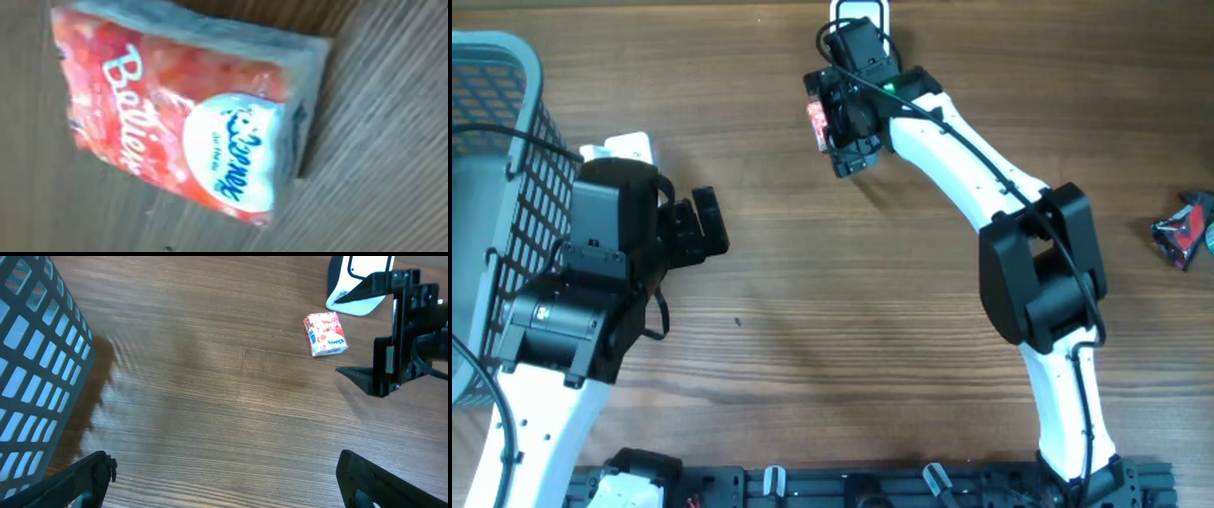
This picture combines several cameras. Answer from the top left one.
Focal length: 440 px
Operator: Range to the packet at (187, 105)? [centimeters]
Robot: Maybe 11 centimeters.
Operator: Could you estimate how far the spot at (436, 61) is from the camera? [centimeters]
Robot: Looks like 11 centimeters.
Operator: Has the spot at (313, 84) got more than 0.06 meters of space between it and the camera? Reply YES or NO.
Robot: YES.
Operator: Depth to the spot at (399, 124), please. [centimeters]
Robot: Roughly 12 centimeters from the viewpoint.
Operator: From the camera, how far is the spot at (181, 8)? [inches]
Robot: Roughly 5 inches from the viewpoint.
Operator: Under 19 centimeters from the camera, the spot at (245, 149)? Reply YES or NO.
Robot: YES.
